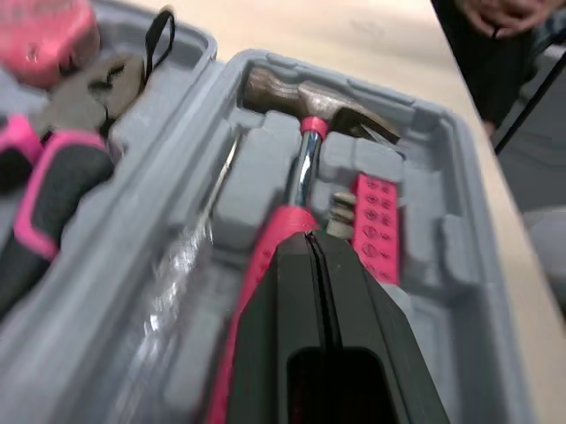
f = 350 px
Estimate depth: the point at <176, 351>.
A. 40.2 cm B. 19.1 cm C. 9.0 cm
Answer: C
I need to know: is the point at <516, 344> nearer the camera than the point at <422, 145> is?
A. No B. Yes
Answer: B
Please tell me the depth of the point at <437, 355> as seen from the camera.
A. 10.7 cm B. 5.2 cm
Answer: A
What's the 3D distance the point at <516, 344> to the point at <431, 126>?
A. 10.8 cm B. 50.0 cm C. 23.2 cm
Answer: A
